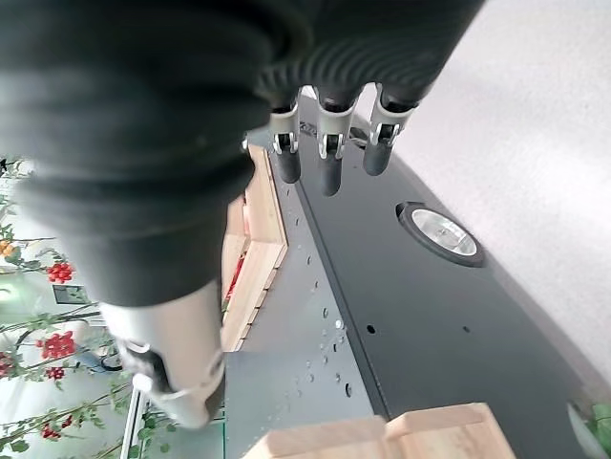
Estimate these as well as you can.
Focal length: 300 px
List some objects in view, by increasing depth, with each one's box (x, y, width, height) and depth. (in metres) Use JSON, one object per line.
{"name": "wooden crate", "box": [243, 404, 273, 55], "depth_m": 0.147}
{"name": "wooden crate", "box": [221, 146, 66, 205], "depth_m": 0.528}

